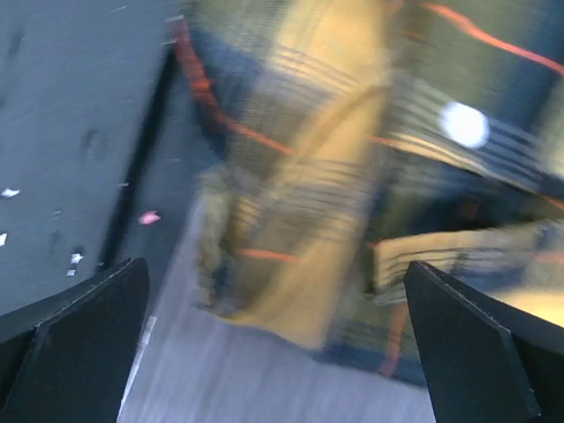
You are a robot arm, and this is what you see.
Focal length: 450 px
The camera is separated from point 359,218 by 15 cm.
The camera is separated from point 308,72 by 16 cm.
The camera is separated from point 404,226 by 16 cm.
